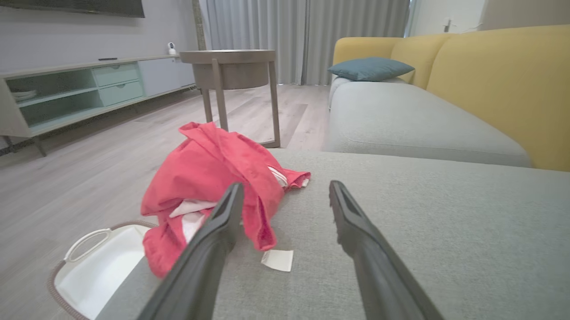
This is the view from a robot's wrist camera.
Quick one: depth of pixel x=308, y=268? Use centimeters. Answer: 23.6cm
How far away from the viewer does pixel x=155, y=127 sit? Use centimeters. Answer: 181.9cm
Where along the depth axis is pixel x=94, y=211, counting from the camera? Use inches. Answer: 35.8in
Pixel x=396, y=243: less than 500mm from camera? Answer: yes
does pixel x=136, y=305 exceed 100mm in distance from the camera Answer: yes
